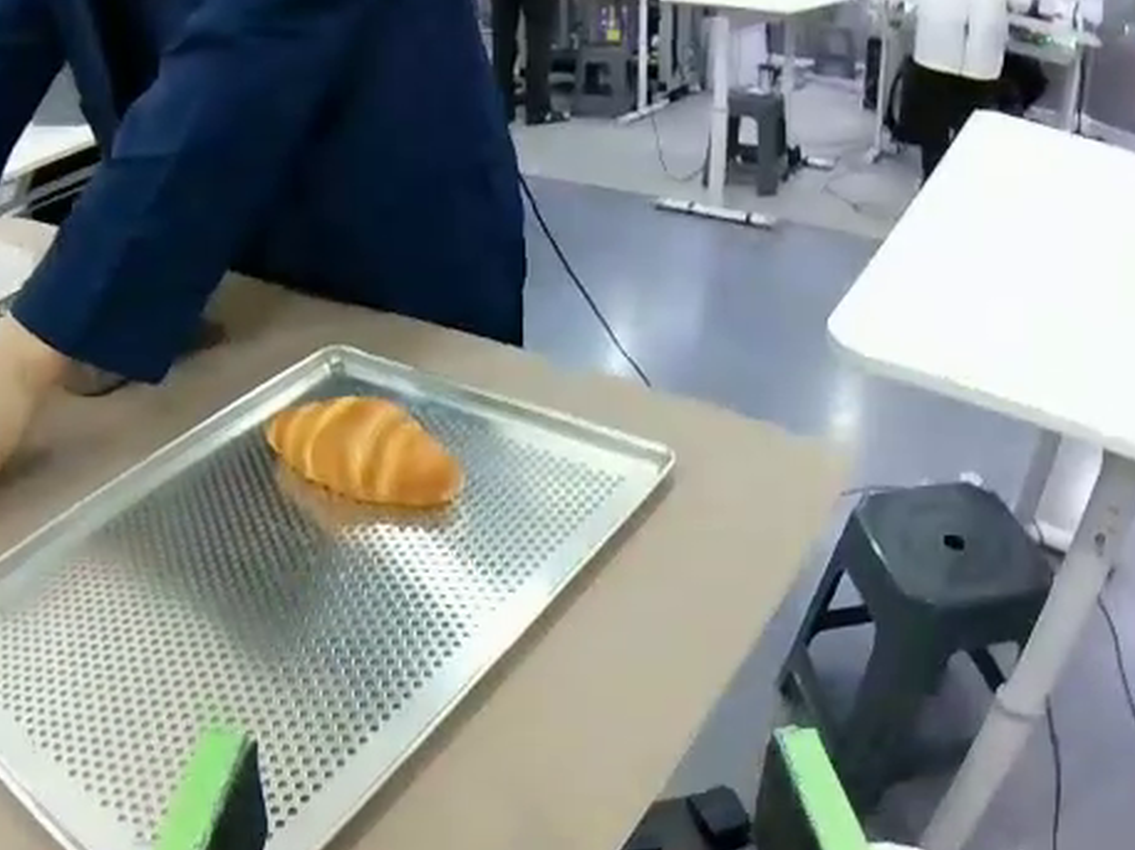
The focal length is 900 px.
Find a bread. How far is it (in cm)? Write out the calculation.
Position in the image: (363, 449)
Edges: (351, 497), (384, 399)
Span in pixels = √((384 − 351)² + (497 − 399)²) = 103 px
Physical span ≈ 6.5 cm
Depth = focal length × physical span / span in pixels = 900 × 6.5 / 103 = 56.8 cm
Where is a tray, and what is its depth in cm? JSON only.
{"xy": [214, 588], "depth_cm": 49.4}
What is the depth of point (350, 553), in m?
0.514
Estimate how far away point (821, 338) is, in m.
2.562
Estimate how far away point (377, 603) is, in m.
0.481
